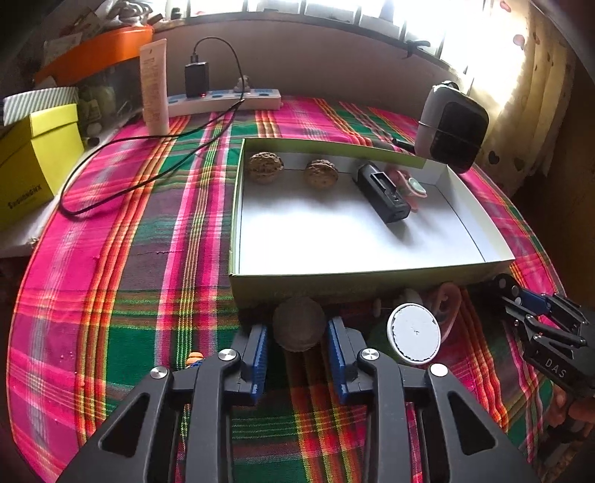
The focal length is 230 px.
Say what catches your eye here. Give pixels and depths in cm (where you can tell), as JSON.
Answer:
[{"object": "tube", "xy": [154, 86], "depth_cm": 19.3}, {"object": "shallow green-and-white box", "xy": [372, 273], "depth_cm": 11.1}, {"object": "yellow box", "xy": [34, 160]}, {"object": "power strip", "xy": [223, 102], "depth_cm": 31.1}, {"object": "grey round ball", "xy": [299, 329], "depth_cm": 11.1}, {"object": "black charger", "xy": [383, 193], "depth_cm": 18.5}]

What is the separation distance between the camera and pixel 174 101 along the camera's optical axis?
0.30 meters

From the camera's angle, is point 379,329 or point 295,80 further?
point 295,80

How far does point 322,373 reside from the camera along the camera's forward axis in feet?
0.36

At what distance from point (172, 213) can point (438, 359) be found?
0.743ft

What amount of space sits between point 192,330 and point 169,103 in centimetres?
39.1

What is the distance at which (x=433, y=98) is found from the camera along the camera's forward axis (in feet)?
0.73

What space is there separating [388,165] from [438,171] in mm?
77

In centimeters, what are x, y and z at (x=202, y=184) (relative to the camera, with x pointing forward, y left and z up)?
(19.1, 8.8, 6.2)

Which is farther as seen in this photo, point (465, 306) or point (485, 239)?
point (485, 239)

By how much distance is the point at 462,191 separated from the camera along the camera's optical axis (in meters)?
0.21

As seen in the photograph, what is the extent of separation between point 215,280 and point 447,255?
0.19 m

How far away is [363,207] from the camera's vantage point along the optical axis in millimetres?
197

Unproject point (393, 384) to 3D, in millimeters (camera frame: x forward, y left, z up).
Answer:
(61, -31, -43)

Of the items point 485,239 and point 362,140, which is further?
point 362,140

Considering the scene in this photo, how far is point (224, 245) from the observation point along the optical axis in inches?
6.04

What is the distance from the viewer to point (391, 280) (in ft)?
0.39

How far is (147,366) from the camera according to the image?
0.318 feet
